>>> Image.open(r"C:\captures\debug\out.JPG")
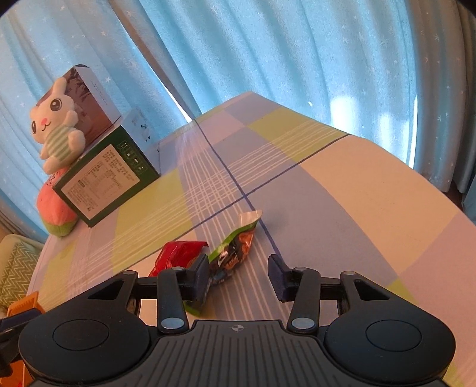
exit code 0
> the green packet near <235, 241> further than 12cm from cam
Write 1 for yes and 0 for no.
1
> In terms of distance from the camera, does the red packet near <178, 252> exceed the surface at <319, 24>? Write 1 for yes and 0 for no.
0
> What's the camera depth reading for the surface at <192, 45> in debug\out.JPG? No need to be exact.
52cm
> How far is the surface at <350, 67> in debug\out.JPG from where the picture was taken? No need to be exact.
54cm
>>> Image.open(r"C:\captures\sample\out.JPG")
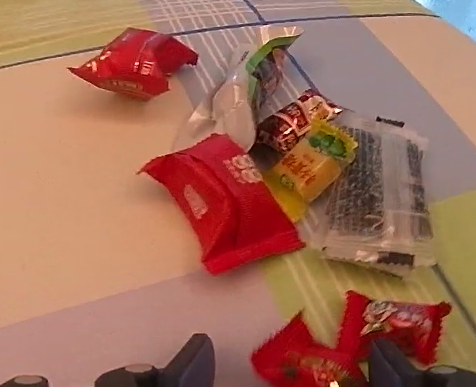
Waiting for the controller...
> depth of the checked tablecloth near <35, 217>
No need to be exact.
21cm
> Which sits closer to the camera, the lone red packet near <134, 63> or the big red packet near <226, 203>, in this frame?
the big red packet
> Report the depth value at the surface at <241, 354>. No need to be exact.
17cm
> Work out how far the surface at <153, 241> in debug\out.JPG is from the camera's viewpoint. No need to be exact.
29cm
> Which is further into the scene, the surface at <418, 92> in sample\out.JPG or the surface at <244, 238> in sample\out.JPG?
the surface at <418, 92> in sample\out.JPG
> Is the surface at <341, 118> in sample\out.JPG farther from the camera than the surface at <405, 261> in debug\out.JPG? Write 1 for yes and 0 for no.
1
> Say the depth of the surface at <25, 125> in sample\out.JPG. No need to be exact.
25cm
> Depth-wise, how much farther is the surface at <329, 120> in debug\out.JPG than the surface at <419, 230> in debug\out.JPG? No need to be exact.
53cm
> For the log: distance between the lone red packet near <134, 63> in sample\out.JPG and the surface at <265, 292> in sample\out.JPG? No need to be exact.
13cm
